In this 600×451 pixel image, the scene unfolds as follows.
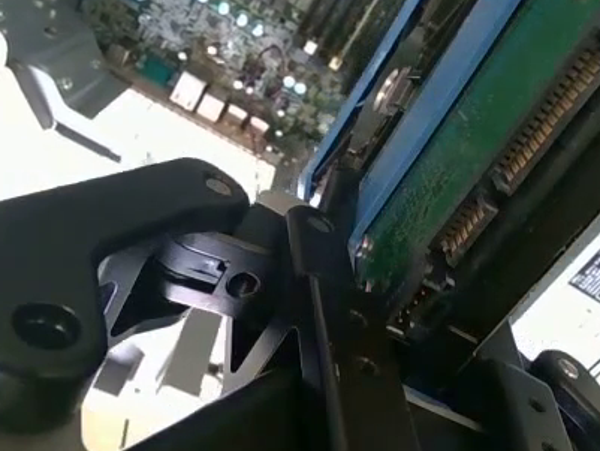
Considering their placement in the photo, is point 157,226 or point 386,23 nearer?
point 157,226

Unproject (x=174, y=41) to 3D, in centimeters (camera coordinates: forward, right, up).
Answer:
(43.3, -8.8, 13.0)

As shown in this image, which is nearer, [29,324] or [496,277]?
[29,324]

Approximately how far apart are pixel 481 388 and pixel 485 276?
2.0 cm

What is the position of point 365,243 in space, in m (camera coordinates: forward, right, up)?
(0.126, 0.014, -0.004)

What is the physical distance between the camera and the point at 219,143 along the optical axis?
42.3 centimetres

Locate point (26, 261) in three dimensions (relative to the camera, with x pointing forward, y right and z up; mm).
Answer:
(78, -34, -5)

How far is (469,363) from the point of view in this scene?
0.354ft

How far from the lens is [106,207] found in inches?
3.72

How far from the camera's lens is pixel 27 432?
0.224 ft

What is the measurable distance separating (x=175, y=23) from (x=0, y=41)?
147 mm

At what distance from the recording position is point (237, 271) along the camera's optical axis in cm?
11.1

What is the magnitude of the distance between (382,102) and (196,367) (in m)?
0.362

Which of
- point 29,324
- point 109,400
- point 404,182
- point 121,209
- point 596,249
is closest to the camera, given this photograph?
point 29,324

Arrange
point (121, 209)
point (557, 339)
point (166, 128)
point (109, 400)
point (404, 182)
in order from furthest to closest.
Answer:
1. point (109, 400)
2. point (166, 128)
3. point (557, 339)
4. point (404, 182)
5. point (121, 209)

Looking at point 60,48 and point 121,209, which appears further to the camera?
point 60,48

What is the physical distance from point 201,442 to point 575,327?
1.094 ft

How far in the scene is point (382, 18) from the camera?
41.2 cm

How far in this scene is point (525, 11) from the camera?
10.1 cm

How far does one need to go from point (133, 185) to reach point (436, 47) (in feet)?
0.250

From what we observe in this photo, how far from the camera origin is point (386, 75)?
0.159 m

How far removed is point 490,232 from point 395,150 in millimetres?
38

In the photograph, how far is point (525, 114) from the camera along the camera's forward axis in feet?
0.299
